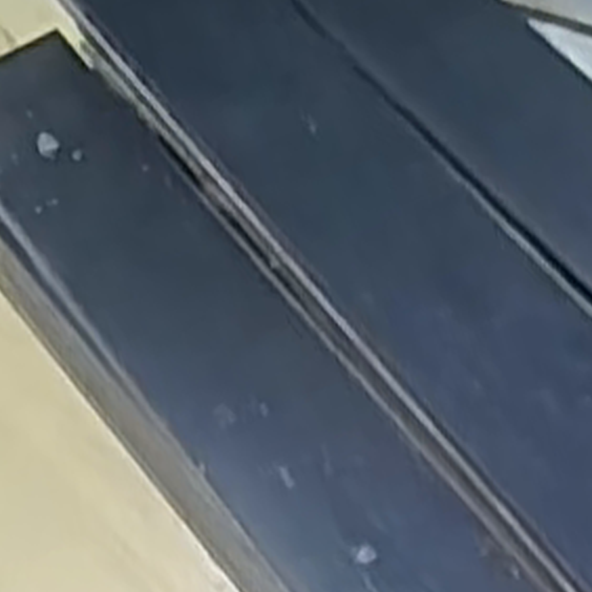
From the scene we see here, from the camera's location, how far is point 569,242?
1.267 feet

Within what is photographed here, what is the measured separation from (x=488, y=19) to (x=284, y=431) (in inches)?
5.84

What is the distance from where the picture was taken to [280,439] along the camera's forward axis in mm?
392

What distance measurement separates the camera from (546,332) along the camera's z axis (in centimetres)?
37.2

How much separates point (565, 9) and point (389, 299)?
30.0 centimetres

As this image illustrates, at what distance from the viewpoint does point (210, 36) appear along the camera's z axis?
17.02 inches

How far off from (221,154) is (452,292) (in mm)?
83

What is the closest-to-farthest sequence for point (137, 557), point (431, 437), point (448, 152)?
point (431, 437) → point (448, 152) → point (137, 557)

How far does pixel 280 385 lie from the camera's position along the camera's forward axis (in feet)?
1.32

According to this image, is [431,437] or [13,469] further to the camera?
[13,469]

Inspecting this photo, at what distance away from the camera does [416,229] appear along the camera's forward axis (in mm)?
391

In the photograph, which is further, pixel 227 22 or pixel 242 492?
pixel 227 22

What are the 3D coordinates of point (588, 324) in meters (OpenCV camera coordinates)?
(0.080, 0.008, 0.372)

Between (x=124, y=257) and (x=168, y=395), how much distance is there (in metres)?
0.05

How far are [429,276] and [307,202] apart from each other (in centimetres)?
4.3

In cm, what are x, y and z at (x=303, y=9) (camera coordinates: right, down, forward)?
(0.2, -9.0, 43.8)

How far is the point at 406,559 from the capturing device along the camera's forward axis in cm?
37.1

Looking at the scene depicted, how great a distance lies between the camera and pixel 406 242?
388mm

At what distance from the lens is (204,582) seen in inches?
18.94

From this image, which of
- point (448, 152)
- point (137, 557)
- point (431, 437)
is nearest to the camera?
point (431, 437)

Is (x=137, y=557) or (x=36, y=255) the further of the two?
(x=137, y=557)

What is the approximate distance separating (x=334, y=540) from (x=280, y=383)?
52 mm

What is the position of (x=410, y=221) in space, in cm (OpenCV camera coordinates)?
(3.3, -2.1, 39.2)
